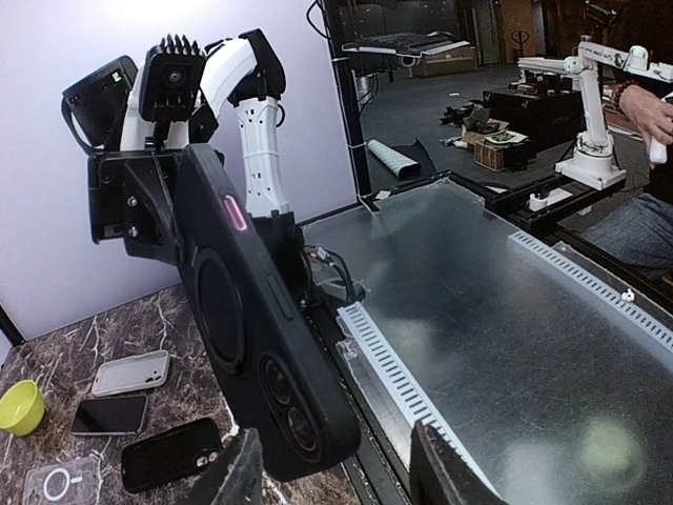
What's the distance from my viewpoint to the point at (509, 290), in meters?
Looks like 0.528 meters.
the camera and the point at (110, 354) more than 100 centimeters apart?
no
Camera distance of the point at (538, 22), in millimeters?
Its depth is about 4410 millimeters.
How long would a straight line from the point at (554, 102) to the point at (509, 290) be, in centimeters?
Around 332.5 centimeters.
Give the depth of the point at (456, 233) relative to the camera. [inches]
About 27.5 inches from the camera.
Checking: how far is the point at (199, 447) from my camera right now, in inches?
15.6 inches from the camera.
